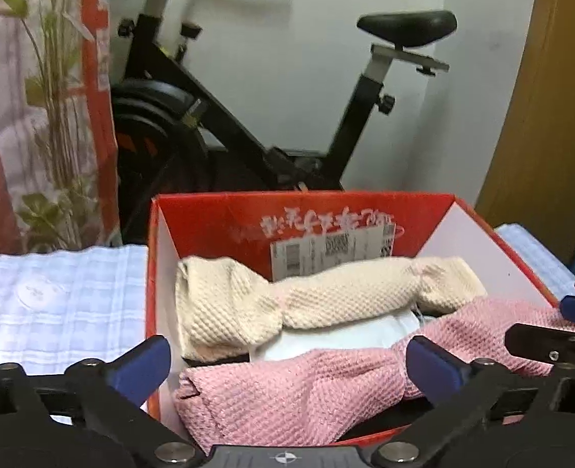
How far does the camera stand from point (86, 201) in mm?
777

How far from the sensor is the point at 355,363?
0.730 ft

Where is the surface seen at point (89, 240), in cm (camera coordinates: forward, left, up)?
(80.9, 46.4, -1.2)

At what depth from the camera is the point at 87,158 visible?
75.2 cm

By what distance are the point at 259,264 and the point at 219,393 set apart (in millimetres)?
194

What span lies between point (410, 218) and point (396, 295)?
11.6 centimetres

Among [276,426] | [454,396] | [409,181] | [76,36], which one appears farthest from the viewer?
[409,181]

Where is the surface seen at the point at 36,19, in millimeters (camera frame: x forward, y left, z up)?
(463, 423, 368)

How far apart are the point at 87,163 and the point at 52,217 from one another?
0.536 feet

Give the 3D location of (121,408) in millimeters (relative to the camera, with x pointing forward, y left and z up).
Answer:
(71, 36, -38)

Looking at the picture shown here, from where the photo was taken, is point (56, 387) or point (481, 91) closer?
point (56, 387)

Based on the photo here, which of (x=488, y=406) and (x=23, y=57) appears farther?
(x=23, y=57)

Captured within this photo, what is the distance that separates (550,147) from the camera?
2.014ft

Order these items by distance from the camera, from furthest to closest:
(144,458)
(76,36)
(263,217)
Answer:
1. (76,36)
2. (263,217)
3. (144,458)

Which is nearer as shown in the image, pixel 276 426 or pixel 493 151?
pixel 276 426

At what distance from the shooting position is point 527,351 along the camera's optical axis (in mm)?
178

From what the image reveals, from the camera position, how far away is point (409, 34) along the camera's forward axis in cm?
76.2

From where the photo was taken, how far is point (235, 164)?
41.05 inches

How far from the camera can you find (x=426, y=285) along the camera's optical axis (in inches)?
12.16

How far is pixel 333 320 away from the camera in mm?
267

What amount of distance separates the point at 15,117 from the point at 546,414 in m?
0.701

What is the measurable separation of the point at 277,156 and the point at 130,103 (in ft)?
1.434

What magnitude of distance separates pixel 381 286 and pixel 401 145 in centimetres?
108.9
